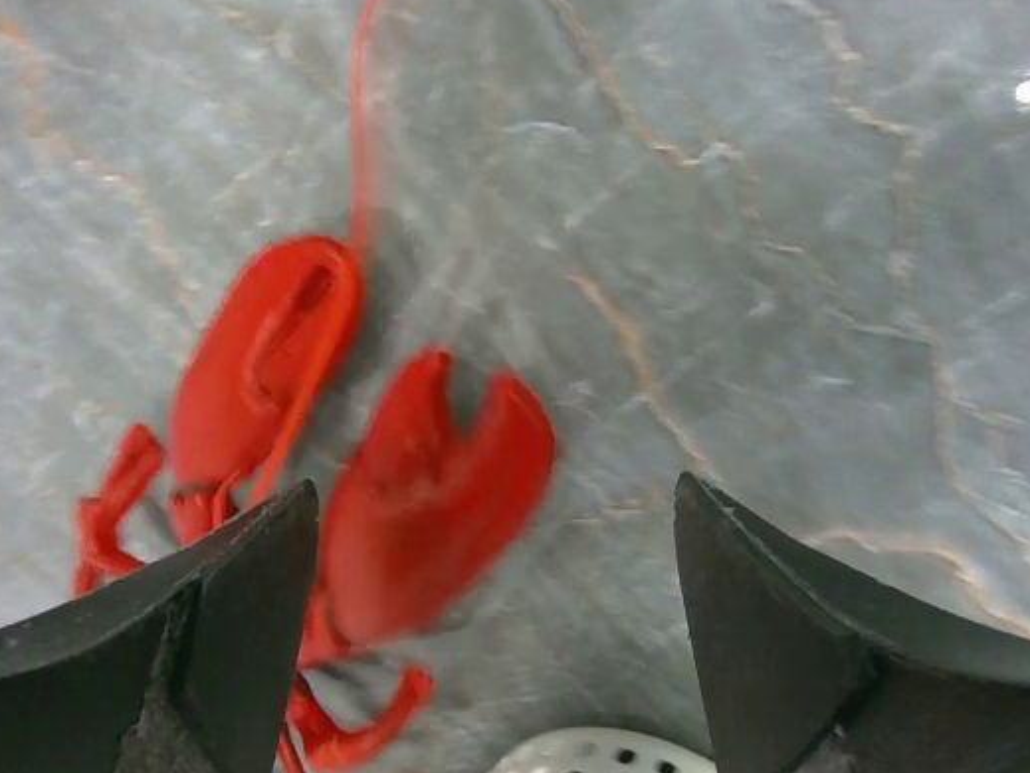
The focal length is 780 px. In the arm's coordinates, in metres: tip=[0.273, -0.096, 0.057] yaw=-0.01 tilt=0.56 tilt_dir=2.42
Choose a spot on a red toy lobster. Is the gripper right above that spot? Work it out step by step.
Red toy lobster: at (428, 498)
Where the gripper would land: (580, 386)
Error right in the picture ≈ -0.027 m
Error up in the picture ≈ -0.021 m
Picture right, in the arm's axes = (cos(yaw), sin(yaw)) = (cos(-0.01), sin(-0.01)) = (1.000, -0.010)
Picture up, in the arm's axes = (-sin(yaw), cos(yaw)) = (0.010, 1.000)
Move = error right × picture right + error up × picture up = -0.027 × (1.000, -0.010) + (-0.021) × (0.010, 1.000) = (-0.027, -0.021) m
Target = tip + move = (0.273, -0.096) + (-0.027, -0.021) = (0.246, -0.117) m
Length of the move = √((-0.027)² + (-0.021)²) = 0.034 m
Lined up (within 0.02 m)? 0.034 ≥ 0.02, so no
